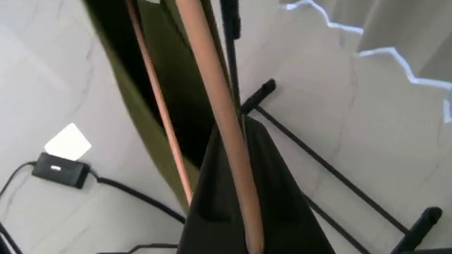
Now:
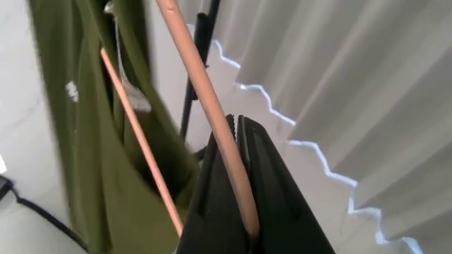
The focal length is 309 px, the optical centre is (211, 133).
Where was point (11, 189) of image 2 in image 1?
[90, 172]
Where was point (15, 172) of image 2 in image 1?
[88, 155]
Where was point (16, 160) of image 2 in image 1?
[86, 143]
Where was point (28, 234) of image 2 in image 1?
[115, 209]
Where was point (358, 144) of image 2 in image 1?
[449, 37]
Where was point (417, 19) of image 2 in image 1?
out of view
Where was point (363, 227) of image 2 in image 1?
out of view
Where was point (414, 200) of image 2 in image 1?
out of view
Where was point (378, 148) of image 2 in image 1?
out of view
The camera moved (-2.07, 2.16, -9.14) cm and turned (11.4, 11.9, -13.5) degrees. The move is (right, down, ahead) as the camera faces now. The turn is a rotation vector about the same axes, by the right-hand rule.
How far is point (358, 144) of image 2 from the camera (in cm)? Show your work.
Same point in image 1: (449, 37)
Lens distortion: small
With the camera's turn undone = (449, 37) rotated by (-11.4, -11.9, 13.5) degrees = (363, 151)
Shift in y = 151 - 144 = 7 px, too small to triangulate
Depth ≈ 125.2 cm
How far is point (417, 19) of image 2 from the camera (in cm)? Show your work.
Same point in image 1: out of view, so can't triangulate
Depth ≈ 92.4 cm
